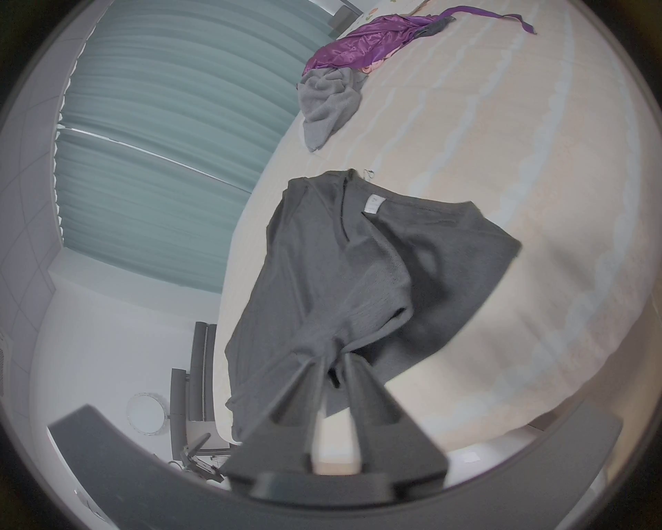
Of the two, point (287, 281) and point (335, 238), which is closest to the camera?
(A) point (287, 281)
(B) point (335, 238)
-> B
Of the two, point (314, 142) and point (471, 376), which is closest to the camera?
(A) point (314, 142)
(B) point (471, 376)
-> B
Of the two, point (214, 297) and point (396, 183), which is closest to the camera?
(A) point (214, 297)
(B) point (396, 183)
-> B
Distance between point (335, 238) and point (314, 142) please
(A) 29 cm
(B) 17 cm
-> A
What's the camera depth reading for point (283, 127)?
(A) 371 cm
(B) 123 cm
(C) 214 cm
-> B
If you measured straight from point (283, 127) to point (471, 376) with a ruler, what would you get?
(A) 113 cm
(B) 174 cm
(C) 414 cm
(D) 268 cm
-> B
